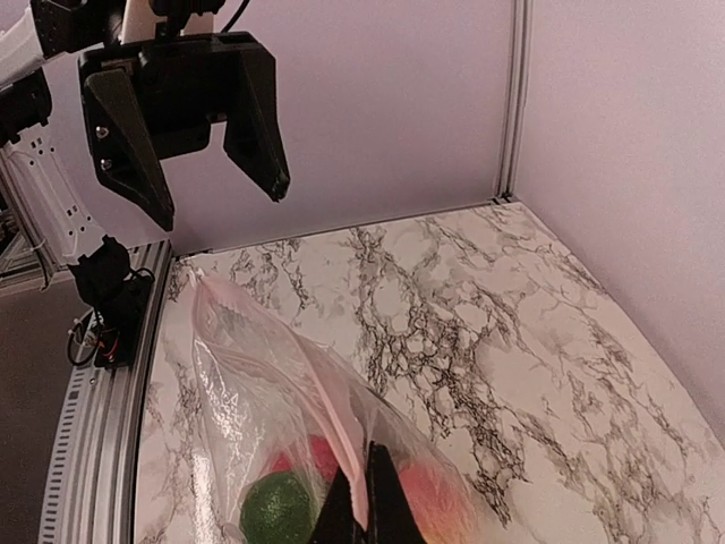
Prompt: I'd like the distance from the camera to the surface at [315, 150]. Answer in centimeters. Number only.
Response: 68.4

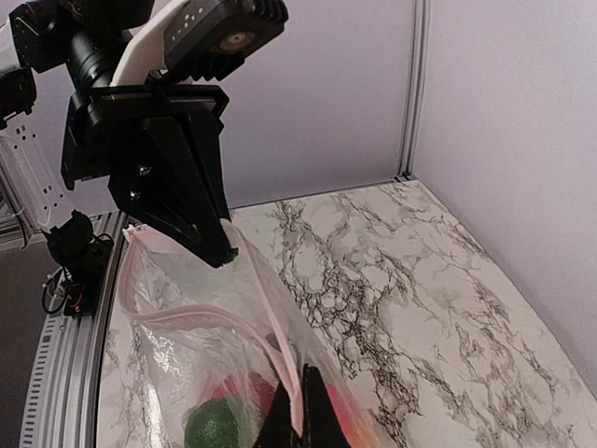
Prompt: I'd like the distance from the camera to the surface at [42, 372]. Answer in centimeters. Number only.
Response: 37.4

